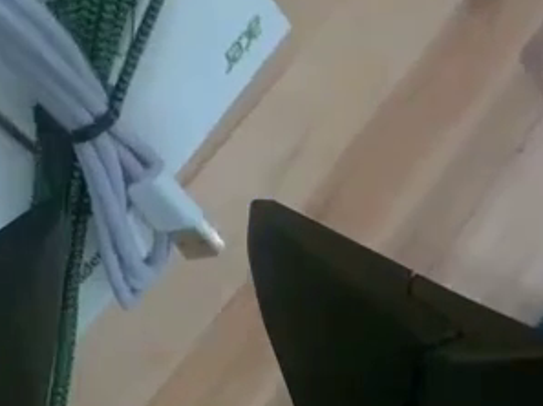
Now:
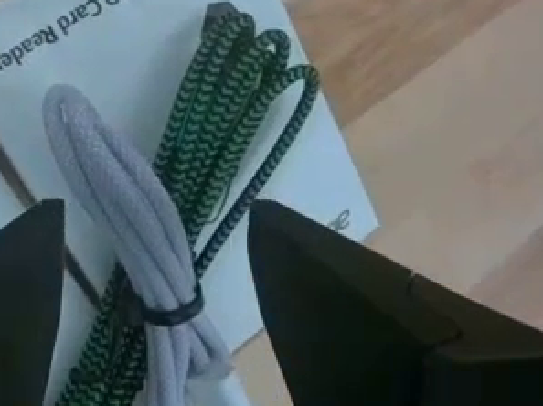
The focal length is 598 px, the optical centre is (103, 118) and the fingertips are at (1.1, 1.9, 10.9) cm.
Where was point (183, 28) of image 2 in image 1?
out of view
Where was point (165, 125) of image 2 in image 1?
out of view
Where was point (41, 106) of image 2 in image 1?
out of view
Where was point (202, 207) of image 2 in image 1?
[101, 33]
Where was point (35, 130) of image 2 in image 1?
out of view
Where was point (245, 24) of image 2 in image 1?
out of view
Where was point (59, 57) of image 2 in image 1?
out of view
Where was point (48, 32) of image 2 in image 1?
out of view
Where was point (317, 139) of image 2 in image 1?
out of view
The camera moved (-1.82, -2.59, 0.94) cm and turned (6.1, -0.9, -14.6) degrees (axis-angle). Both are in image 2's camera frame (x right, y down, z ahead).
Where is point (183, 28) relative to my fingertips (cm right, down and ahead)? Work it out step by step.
Same point in image 1: out of view, so can't triangulate
Depth ≈ 15.2 cm
Right of the camera = (x − centre x) × depth / focal length = (183 − 103) × 15.2 / 598 = 2.0 cm
Down from the camera = (y − centre y) × depth / focal length = (28 − 118) × 15.2 / 598 = -2.3 cm
From the fingertips = (right, down, depth) − fingertips = (2.0, -2.3, 15.2) − (1.1, 1.9, 10.9) = (0.9, -4.2, 4.3) cm
Would closing now pinch that exact spot? no
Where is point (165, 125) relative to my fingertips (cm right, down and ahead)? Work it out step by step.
Same point in image 1: out of view, so can't triangulate
Depth ≈ 14.7 cm
Right of the camera = (x − centre x) × depth / focal length = (165 − 103) × 14.7 / 598 = 1.5 cm
Down from the camera = (y − centre y) × depth / focal length = (125 − 118) × 14.7 / 598 = 0.2 cm
From the fingertips = (right, down, depth) − fingertips = (1.5, 0.2, 14.7) − (1.1, 1.9, 10.9) = (0.4, -1.7, 3.8) cm
Would closing now pinch that exact spot? no
